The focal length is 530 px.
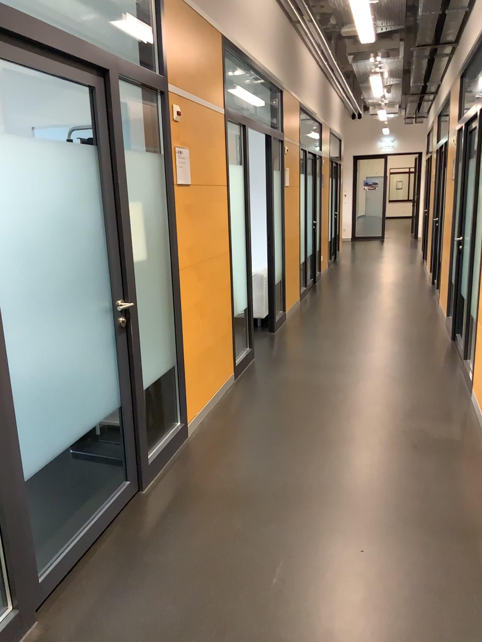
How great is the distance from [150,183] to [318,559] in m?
2.05

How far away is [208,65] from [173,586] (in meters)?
3.20

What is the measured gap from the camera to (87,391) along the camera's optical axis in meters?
2.37

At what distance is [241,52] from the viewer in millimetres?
4457

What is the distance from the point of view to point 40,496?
276cm

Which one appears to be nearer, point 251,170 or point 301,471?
point 301,471

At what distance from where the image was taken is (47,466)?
3.00 meters

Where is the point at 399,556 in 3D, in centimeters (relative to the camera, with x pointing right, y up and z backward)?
(67, -102, -224)

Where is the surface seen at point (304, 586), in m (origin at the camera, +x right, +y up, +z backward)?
(0.25, -1.07, -2.08)

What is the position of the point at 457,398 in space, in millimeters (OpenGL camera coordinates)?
(1558, -610, -3832)

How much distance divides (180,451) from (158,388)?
454 mm

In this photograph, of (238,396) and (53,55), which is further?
(238,396)

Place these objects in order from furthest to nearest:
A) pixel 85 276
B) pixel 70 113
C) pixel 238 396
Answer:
pixel 238 396
pixel 70 113
pixel 85 276

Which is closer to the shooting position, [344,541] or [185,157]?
[344,541]

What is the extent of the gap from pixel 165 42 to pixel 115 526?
2.54m

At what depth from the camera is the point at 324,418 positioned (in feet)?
11.9

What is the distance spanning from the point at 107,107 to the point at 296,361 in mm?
2972

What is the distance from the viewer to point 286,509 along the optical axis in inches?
102

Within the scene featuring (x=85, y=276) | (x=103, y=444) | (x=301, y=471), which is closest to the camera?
(x=85, y=276)

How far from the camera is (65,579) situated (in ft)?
7.17

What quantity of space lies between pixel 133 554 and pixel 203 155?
8.17 ft

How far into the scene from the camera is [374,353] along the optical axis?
4.88 metres

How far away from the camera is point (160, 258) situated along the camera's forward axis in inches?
119
